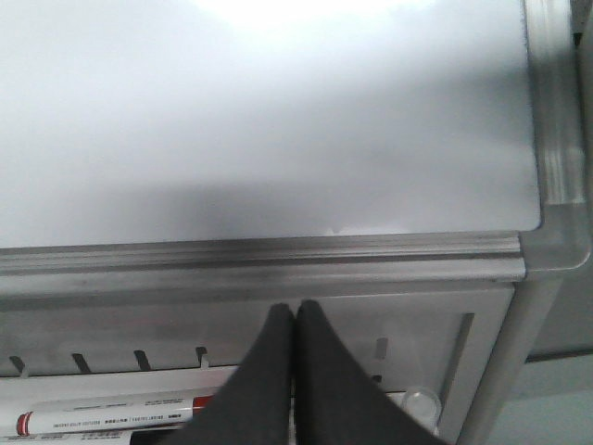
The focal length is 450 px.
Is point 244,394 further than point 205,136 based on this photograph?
No

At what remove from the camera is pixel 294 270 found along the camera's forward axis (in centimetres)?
19.6

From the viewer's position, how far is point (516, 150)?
0.664 feet

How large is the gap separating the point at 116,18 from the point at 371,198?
139mm

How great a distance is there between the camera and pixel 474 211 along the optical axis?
0.20 m

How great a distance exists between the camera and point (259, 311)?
272 millimetres

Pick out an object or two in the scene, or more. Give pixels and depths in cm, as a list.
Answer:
- red-banded marker (111,412): 30.1 cm

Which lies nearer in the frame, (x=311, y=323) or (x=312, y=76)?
(x=311, y=323)

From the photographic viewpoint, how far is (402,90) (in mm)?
203

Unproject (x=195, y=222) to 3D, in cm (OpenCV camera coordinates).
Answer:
(-4.6, 0.4, 19.9)

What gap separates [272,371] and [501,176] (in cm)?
15.9

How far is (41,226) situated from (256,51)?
0.396 ft

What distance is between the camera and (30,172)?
0.651 feet

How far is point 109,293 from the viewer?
0.20 m

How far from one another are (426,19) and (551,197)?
0.10m

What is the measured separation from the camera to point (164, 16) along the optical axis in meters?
0.20

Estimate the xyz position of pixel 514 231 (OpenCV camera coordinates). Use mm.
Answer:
(94, 8, 199)

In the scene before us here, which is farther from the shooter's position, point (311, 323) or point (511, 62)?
point (511, 62)
